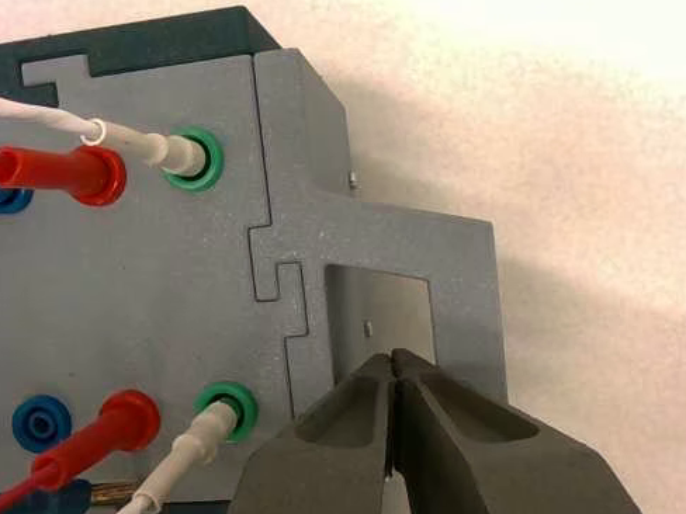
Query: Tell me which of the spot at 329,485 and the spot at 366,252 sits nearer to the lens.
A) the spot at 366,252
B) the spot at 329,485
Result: B
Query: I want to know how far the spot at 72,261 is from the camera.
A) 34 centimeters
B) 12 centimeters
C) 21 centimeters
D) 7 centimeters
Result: B
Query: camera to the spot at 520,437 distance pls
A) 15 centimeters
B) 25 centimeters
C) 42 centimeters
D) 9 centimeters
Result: D
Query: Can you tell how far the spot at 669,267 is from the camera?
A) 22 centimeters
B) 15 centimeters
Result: B
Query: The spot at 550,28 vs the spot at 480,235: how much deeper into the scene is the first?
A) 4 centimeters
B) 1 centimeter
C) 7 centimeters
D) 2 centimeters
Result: A
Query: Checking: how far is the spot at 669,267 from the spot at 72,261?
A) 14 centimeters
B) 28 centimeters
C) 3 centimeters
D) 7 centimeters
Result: A
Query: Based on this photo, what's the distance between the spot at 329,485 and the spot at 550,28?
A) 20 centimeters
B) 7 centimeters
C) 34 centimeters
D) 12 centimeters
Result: D
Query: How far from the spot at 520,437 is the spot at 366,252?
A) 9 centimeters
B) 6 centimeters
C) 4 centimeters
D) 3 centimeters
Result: C
